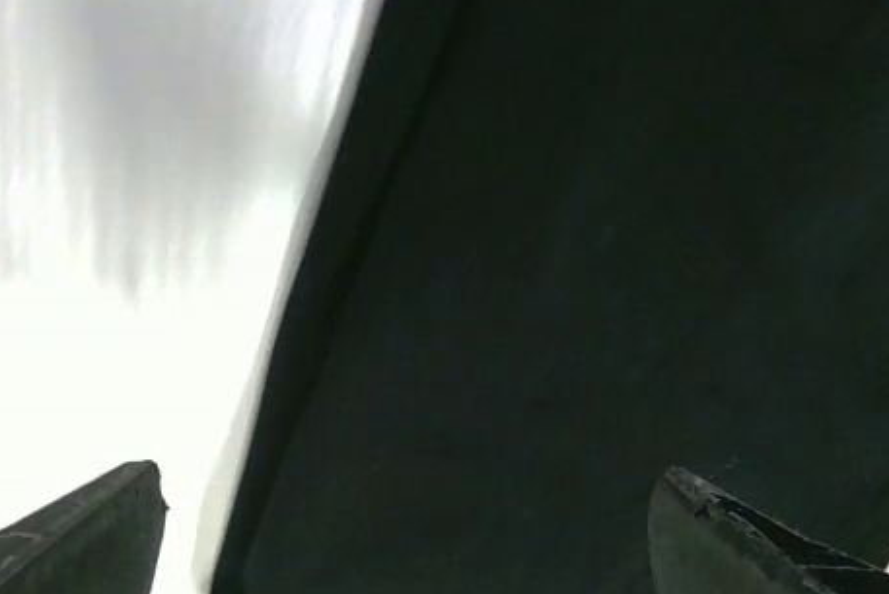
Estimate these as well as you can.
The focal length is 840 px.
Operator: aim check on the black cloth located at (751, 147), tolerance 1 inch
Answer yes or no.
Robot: no
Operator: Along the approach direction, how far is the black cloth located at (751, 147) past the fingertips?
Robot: 0.101 meters ahead.
